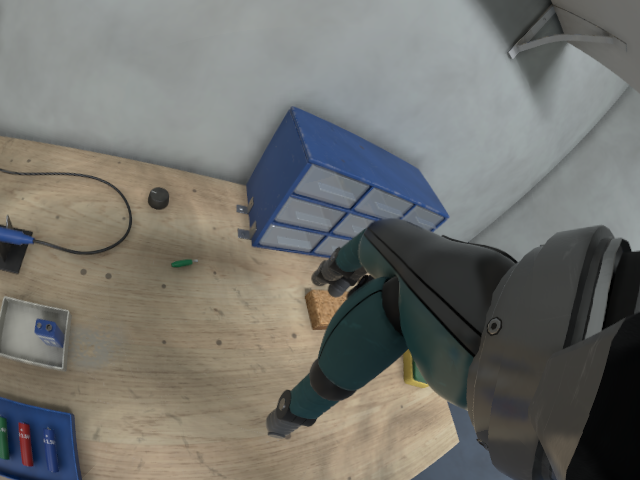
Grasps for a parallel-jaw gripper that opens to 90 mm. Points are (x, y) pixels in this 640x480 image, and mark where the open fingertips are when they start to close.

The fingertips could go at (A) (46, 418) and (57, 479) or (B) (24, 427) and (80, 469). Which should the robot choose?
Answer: A

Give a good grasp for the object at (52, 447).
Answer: [[39, 447], [66, 451]]

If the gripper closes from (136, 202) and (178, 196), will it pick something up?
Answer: Yes

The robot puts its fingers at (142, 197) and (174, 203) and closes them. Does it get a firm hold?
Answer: Yes

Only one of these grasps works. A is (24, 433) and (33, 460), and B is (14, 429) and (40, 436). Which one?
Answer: B

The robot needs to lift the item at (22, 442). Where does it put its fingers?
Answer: [[15, 440], [41, 447]]

